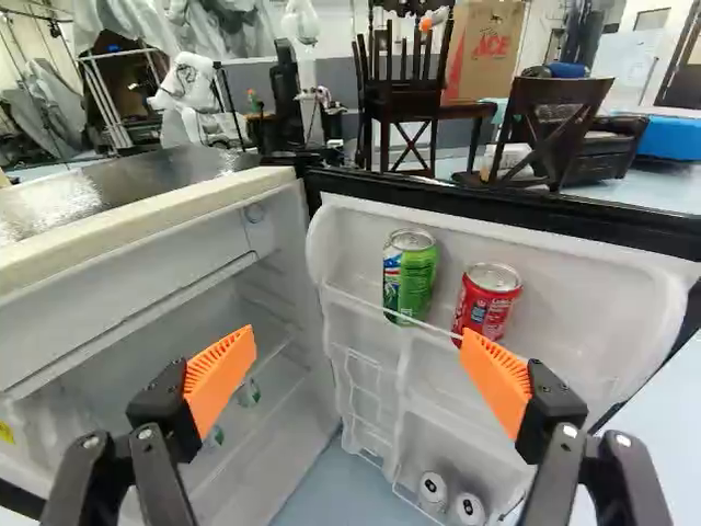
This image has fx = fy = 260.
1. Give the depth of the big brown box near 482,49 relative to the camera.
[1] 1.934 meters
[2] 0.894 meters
1
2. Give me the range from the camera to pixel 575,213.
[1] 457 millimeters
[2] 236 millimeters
2
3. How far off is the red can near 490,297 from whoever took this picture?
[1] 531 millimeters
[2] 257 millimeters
2
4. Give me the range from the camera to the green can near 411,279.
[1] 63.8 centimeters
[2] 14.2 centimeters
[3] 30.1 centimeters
3
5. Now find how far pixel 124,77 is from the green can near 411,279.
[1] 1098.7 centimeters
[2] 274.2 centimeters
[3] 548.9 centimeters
3
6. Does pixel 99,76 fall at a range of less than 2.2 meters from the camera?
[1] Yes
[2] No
2
